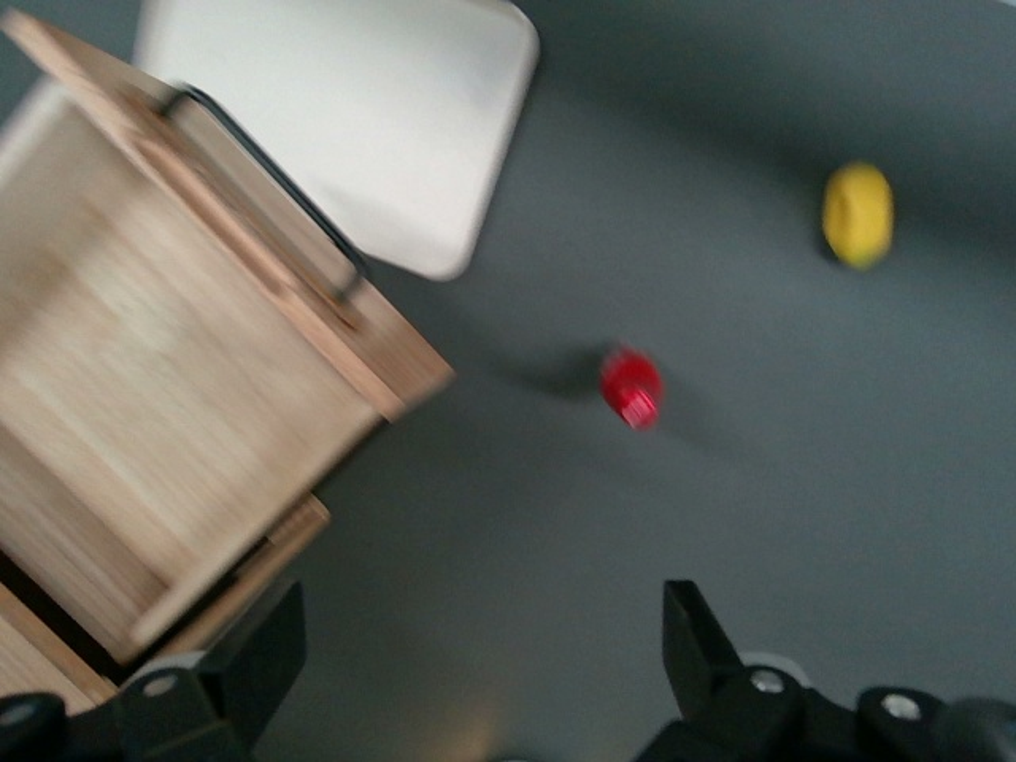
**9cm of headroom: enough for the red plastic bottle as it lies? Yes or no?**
no

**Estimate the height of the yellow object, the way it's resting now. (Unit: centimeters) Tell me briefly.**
As it sits, the yellow object is 4.3cm tall.

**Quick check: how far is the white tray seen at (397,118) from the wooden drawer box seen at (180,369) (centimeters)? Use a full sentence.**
The vector from the white tray seen at (397,118) to the wooden drawer box seen at (180,369) has a length of 33.0cm.

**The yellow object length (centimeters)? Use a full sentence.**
In the real world, the longest dimension of the yellow object is about 9.7cm.

